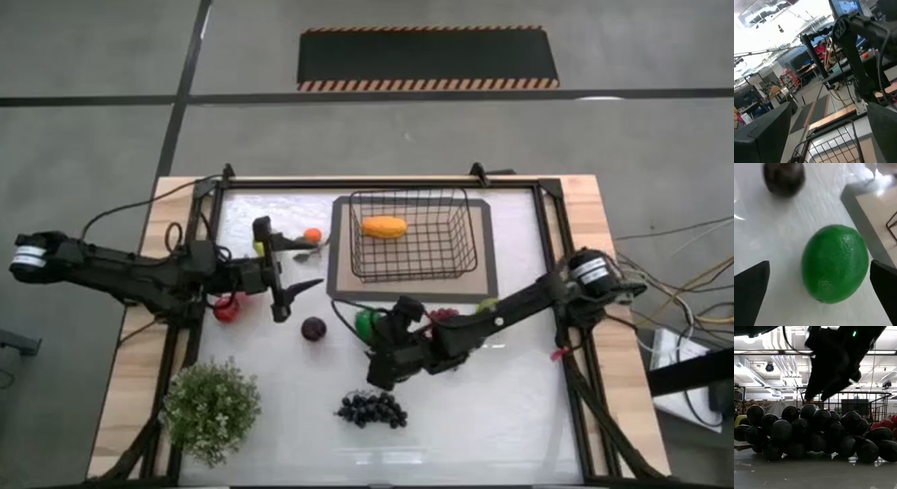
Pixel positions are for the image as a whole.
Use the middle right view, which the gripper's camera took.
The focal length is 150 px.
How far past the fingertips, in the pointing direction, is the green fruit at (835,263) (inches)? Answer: 0.7 inches
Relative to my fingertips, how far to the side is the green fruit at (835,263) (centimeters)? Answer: Right 1.1 centimeters
